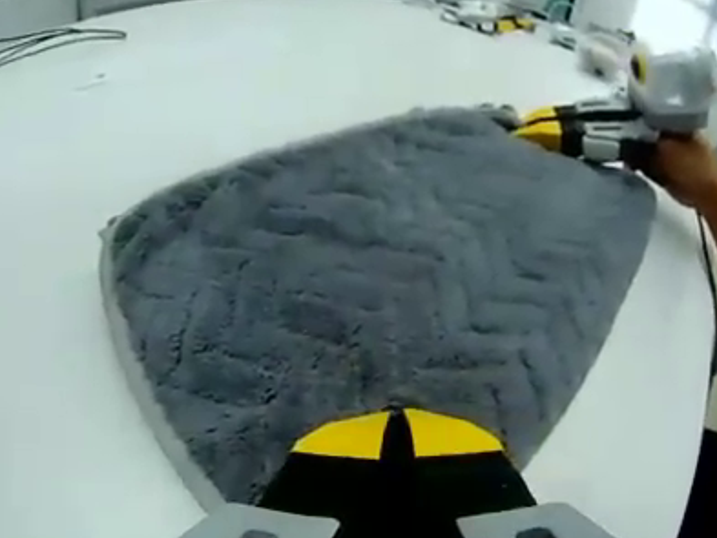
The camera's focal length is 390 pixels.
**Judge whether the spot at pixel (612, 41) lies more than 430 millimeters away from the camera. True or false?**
True

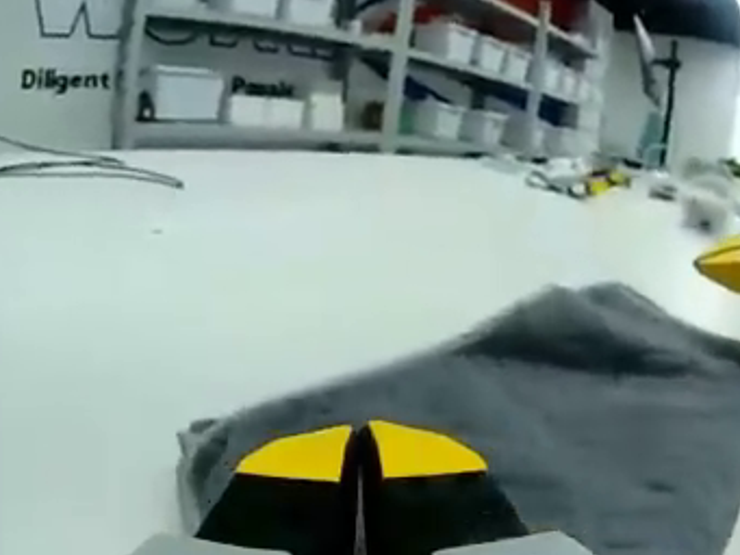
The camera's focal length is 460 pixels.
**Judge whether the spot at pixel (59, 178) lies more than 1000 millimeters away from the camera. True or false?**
False

